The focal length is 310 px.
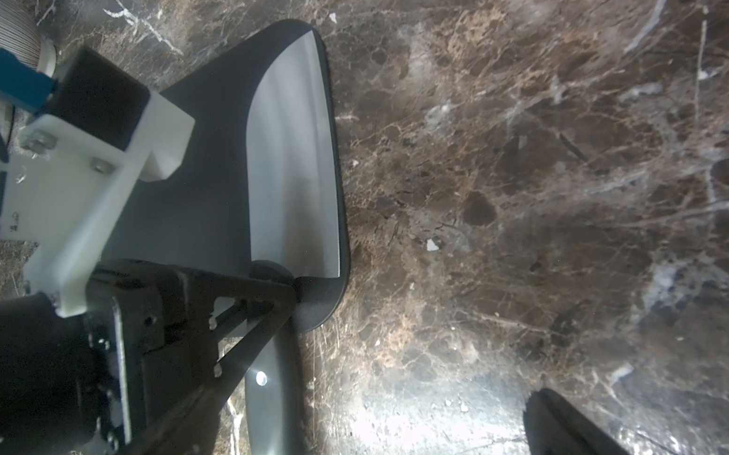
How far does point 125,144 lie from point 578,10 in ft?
0.667

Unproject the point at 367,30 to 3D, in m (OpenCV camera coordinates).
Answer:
(0.002, -0.107, 0.182)

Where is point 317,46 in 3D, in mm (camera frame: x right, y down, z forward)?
(-29, -105, 195)

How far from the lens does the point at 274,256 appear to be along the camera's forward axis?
0.205m

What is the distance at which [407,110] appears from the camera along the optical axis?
171 millimetres

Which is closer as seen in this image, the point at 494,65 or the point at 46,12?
the point at 494,65

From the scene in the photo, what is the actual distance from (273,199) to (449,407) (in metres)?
0.150

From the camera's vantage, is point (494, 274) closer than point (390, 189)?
Yes

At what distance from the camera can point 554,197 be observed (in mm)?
142

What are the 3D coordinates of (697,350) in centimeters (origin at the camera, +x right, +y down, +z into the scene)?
(12.8, 4.4, 12.1)

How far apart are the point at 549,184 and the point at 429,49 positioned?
0.090 metres

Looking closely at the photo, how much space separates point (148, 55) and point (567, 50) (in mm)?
328

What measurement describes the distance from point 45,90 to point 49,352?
0.086 metres

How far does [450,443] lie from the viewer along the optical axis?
158 millimetres

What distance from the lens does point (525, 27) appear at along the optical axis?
14.9 centimetres

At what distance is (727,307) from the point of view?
117 millimetres

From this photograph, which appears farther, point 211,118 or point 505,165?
point 211,118

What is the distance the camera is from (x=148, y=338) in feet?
0.372

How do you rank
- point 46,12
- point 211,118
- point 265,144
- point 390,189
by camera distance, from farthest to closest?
point 46,12 → point 211,118 → point 265,144 → point 390,189

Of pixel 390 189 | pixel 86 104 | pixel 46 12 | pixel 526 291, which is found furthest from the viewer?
pixel 46 12

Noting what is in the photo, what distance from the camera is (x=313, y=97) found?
19.5 cm

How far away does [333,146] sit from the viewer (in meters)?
0.188

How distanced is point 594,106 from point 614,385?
0.364 ft
